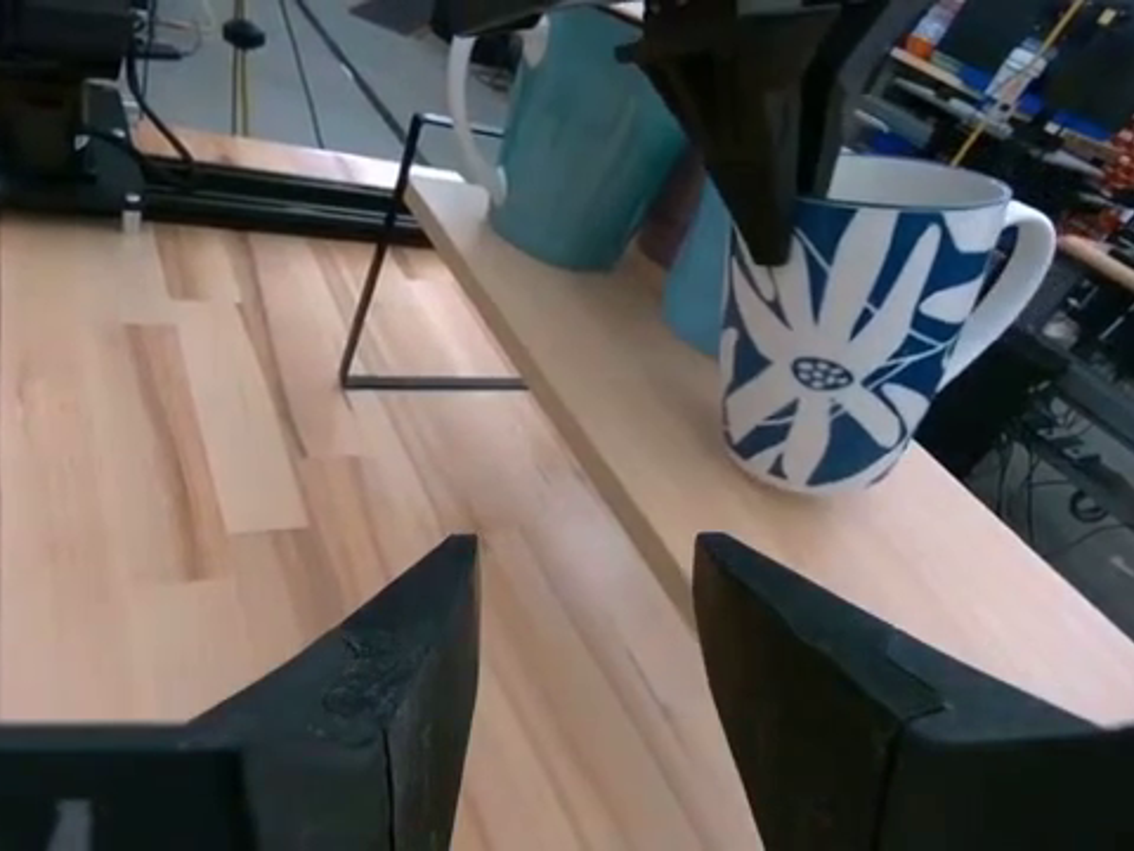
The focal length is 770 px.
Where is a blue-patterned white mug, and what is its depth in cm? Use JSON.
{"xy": [856, 327], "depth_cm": 24.5}
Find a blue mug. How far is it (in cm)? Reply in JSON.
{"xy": [594, 140], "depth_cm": 35.0}
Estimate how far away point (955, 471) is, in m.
2.279
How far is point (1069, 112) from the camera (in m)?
2.208
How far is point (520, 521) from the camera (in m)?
0.456
